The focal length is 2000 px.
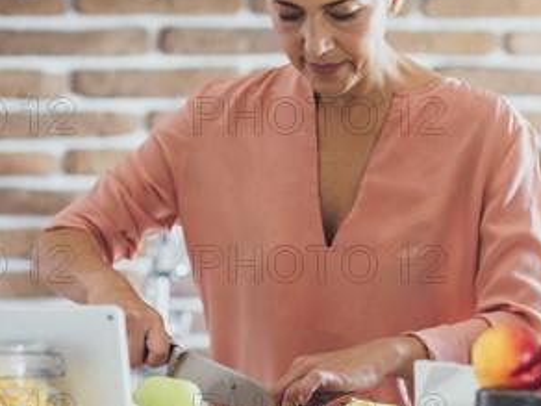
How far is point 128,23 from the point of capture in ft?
13.9

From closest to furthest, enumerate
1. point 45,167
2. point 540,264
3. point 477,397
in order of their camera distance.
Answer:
point 477,397
point 540,264
point 45,167

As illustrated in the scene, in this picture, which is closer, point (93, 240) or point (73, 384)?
point (73, 384)

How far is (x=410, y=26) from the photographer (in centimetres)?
426

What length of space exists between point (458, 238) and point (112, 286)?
45 centimetres

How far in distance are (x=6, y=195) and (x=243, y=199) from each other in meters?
1.55

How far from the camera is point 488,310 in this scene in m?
2.53

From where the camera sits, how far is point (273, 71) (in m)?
2.78

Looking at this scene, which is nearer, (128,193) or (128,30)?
(128,193)

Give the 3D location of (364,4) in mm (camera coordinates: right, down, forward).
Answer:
(119, -252, 2532)

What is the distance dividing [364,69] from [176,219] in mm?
403

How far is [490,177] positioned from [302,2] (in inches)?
13.5

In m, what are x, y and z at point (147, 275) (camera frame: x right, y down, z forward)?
(-0.25, 0.15, 4.15)

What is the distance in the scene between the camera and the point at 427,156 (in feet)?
8.64

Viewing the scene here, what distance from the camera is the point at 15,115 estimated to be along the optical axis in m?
4.19

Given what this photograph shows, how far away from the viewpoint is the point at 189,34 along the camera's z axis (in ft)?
13.9

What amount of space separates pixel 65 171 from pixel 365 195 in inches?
65.5

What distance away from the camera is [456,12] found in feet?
14.0

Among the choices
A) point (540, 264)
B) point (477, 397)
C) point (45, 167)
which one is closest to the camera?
point (477, 397)

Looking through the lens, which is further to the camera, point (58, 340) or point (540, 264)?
point (540, 264)

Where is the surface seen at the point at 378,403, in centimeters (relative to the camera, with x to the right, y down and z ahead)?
(14, 26, 260)

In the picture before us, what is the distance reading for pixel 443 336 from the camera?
2.43m

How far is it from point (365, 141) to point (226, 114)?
19cm
